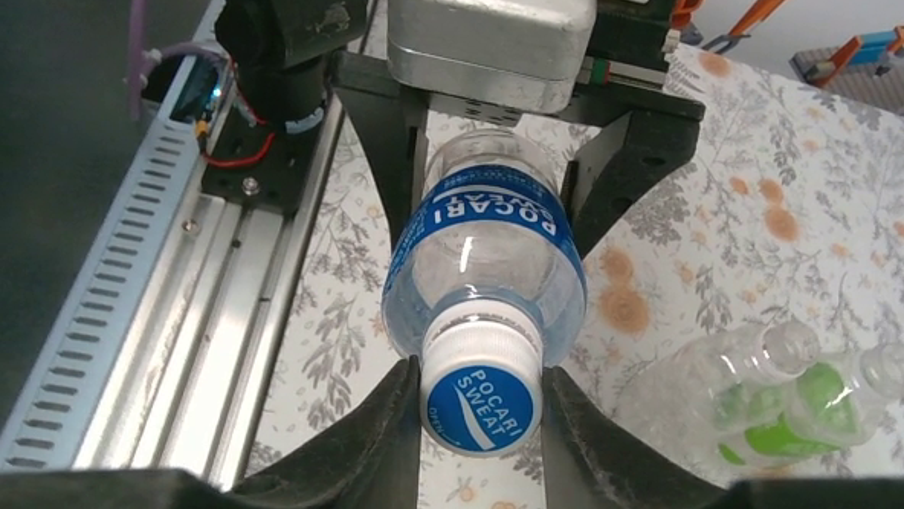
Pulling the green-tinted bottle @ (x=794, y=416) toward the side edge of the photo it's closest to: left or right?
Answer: right
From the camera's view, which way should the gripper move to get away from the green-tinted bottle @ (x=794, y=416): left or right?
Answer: left
